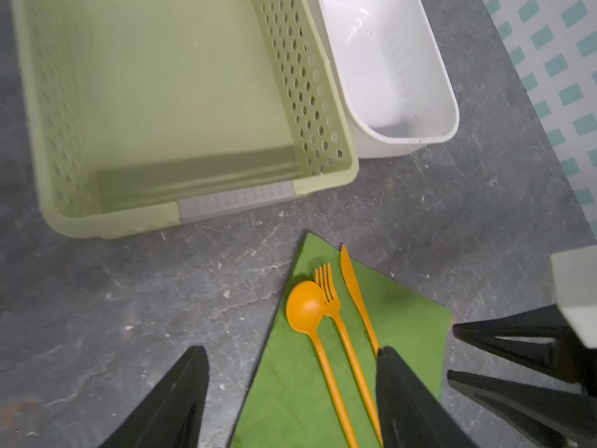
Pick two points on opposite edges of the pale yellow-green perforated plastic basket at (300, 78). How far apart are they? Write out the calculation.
Actual size ≈ 21.3 cm
Opposite edges: (26, 109), (330, 67)
Apparent size = √((330 − 26)² + (109 − 67)²) = 307 px
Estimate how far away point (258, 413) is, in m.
0.225
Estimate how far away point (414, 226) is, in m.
0.345
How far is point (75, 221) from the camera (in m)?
0.145
